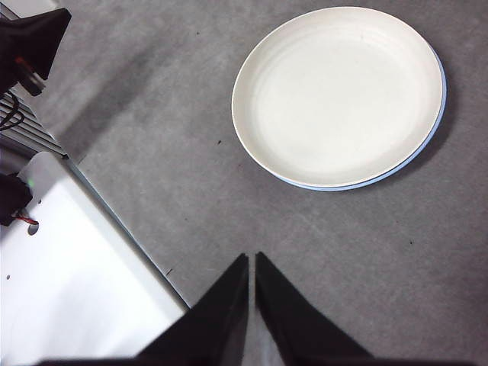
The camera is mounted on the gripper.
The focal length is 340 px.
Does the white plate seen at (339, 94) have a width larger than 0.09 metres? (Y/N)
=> Y
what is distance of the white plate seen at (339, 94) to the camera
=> 0.368 metres
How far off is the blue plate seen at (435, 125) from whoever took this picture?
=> 0.301 metres
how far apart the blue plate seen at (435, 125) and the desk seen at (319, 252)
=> 0.152 metres
